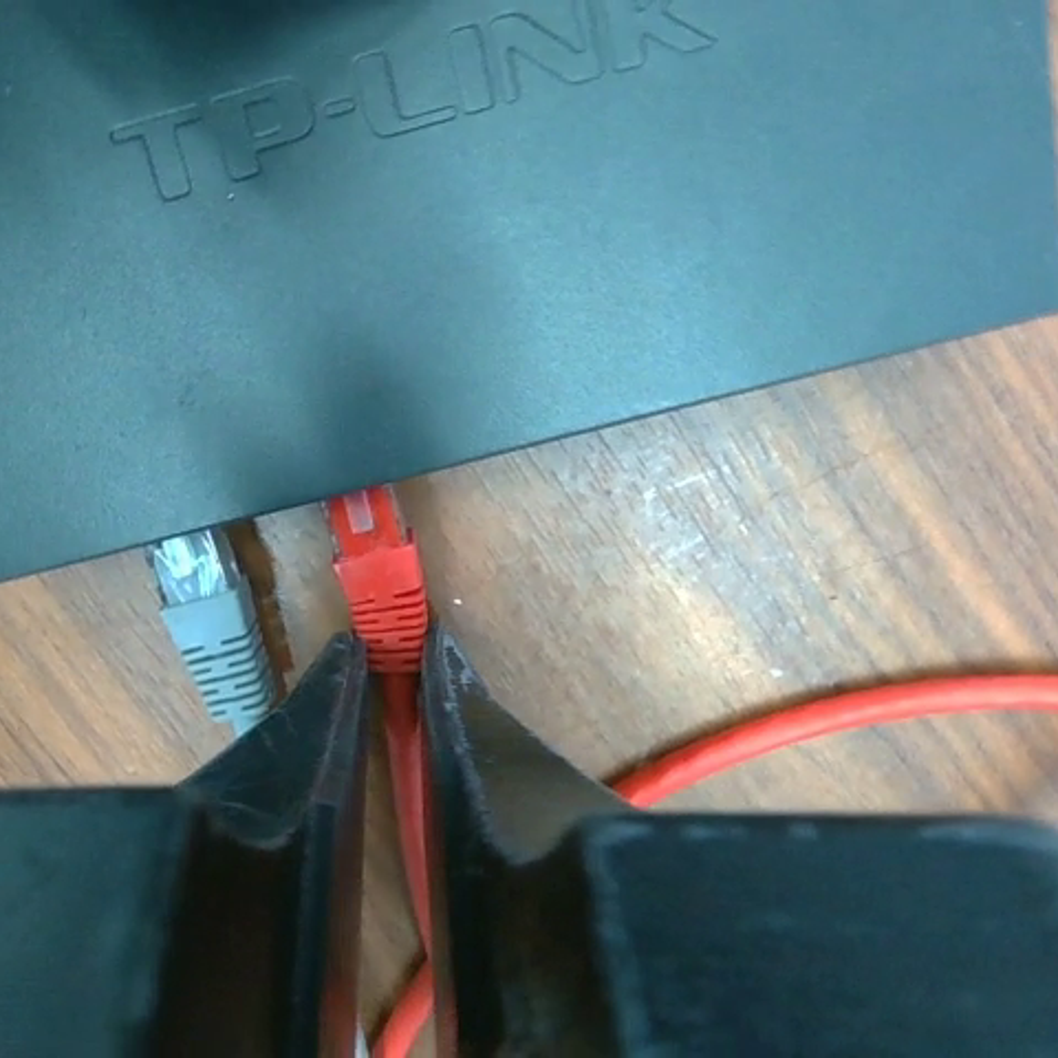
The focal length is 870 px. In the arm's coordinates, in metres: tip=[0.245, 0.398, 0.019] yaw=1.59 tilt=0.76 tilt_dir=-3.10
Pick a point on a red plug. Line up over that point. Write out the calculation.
Red plug: at (380, 574)
Where the gripper would land: (392, 646)
Offset right in the picture ≈ -0.002 m
Offset up in the picture ≈ 0.015 m
Picture right, in the arm's axes = (cos(yaw), sin(yaw)) = (cos(1.59), sin(1.59)) = (-0.019, 1.000)
Picture up, in the arm's axes = (-sin(yaw), cos(yaw)) = (-1.000, -0.019)
Move = offset right · picture right + offset up · picture up = -0.002 · (-0.019, 1.000) + 0.015 · (-1.000, -0.019) = (-0.015, -0.002) m
Goal = tip + move = (0.245, 0.398) + (-0.015, -0.002) = (0.230, 0.396) m
Distance to move = √((-0.015)² + (-0.002)²) = 0.015 m
Already lined up (within 0.02 m)? 0.015 < 0.02, so yes
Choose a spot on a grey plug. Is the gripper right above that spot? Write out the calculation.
Grey plug: at (203, 607)
Where the gripper would land: (392, 646)
Offset right in the picture ≈ -0.030 m
Offset up in the picture ≈ 0.010 m
Picture right, in the arm's axes = (cos(yaw), sin(yaw)) = (cos(1.59), sin(1.59)) = (-0.019, 1.000)
Picture up, in the arm's axes = (-sin(yaw), cos(yaw)) = (-1.000, -0.019)
Move = offset right · picture right + offset up · picture up = -0.030 · (-0.019, 1.000) + 0.010 · (-1.000, -0.019) = (-0.009, -0.030) m
Goal = tip + move = (0.245, 0.398) + (-0.009, -0.030) = (0.236, 0.368) m
Distance to move = √((-0.009)² + (-0.030)²) = 0.031 m
Lined up (within 0.02 m)? 0.031 ≥ 0.02, so no
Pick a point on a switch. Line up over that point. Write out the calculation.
Switch: at (406, 265)
Where the gripper would land: (392, 646)
Offset right in the picture ≈ 0.002 m
Offset up in the picture ≈ 0.059 m
Picture right, in the arm's axes = (cos(yaw), sin(yaw)) = (cos(1.59), sin(1.59)) = (-0.019, 1.000)
Picture up, in the arm's axes = (-sin(yaw), cos(yaw)) = (-1.000, -0.019)
Move = offset right · picture right + offset up · picture up = 0.002 · (-0.019, 1.000) + 0.059 · (-1.000, -0.019) = (-0.059, 0.001) m
Goal = tip + move = (0.245, 0.398) + (-0.059, 0.001) = (0.186, 0.399) m
Distance to move = √((-0.059)² + 0.001²) = 0.059 m
Already lined up (within 0.02 m)? 0.059 ≥ 0.02, so no
